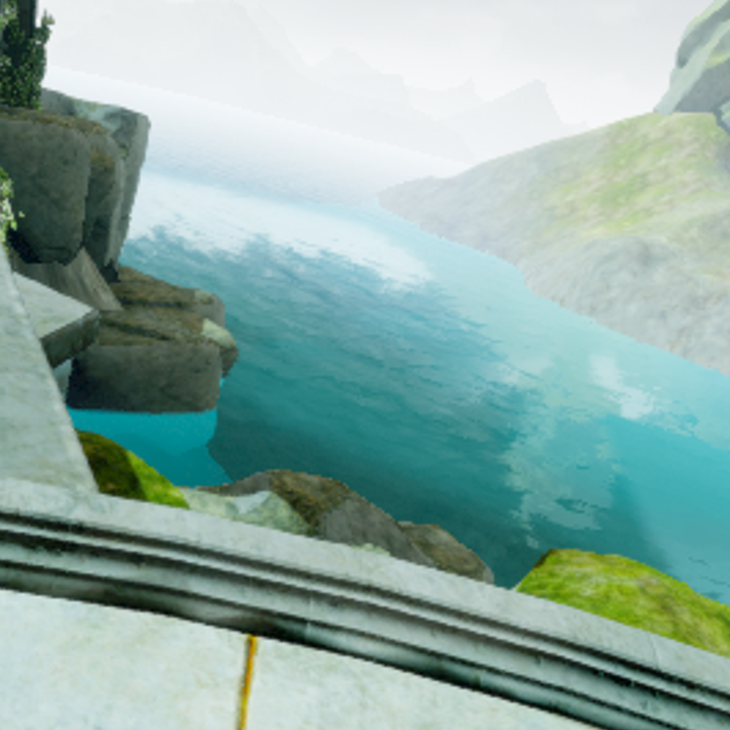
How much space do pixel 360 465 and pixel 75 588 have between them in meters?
34.6

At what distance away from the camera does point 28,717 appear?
2.31m

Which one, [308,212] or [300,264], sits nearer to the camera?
[300,264]

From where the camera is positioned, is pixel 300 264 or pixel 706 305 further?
pixel 300 264

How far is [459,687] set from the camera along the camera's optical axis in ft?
9.91

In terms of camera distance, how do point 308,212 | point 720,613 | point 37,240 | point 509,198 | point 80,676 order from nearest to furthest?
1. point 80,676
2. point 720,613
3. point 37,240
4. point 509,198
5. point 308,212

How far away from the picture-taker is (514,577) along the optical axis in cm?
3178

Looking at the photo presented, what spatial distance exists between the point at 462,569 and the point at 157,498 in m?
7.81

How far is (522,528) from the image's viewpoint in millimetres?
32813

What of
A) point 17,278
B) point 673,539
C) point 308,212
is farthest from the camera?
point 308,212

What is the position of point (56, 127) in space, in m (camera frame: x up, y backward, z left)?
(4.23, -15.31, 5.55)

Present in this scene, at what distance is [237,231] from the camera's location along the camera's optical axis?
66.2 meters

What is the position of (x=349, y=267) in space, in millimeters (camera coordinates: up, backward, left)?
(6704, -61007, 1259)

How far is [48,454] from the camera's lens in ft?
11.5

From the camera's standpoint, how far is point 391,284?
5898 cm

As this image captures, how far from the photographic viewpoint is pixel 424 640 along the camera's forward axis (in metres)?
3.10

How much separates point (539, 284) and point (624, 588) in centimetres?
4122

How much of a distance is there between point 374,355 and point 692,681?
1676 inches

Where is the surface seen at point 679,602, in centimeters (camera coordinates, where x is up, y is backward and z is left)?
(-234, -890, -304)

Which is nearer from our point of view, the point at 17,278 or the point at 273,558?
the point at 273,558

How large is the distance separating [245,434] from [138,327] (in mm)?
14443

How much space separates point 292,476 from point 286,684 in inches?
345

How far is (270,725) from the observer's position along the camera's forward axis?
8.41 feet
